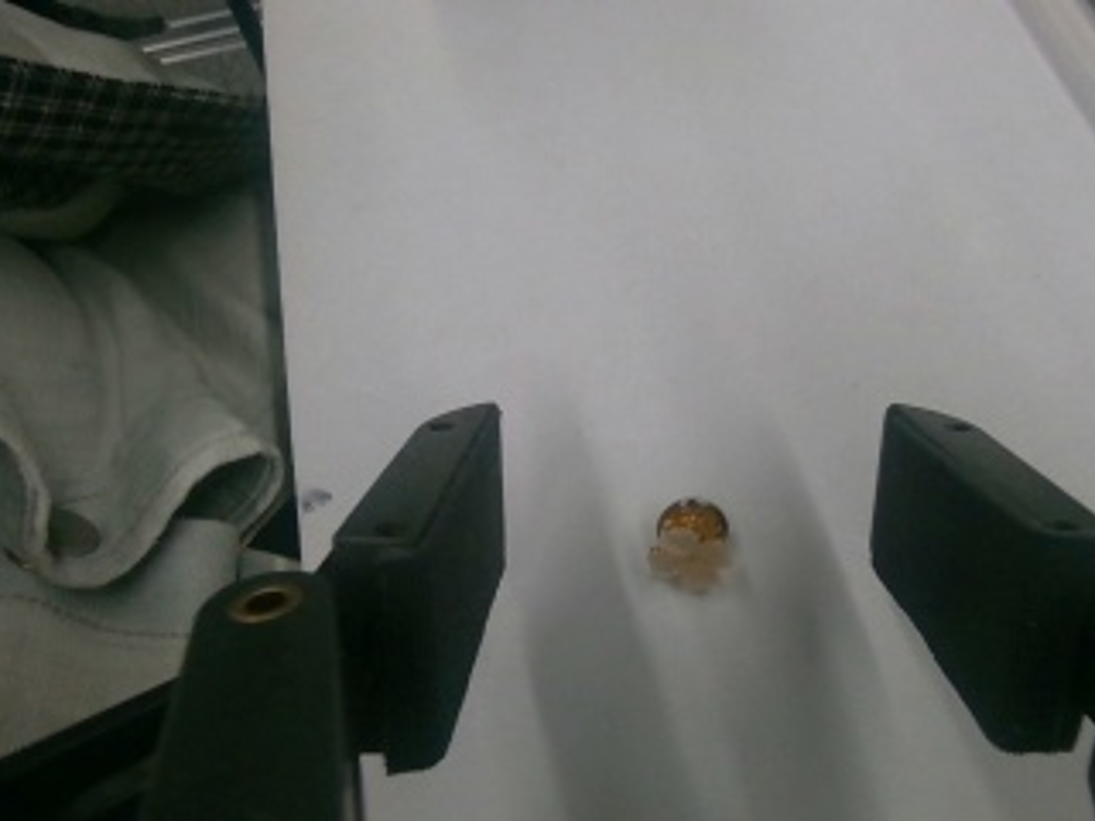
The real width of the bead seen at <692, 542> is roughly 1.2 centimeters.
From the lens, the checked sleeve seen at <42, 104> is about 14.6 centimeters away.
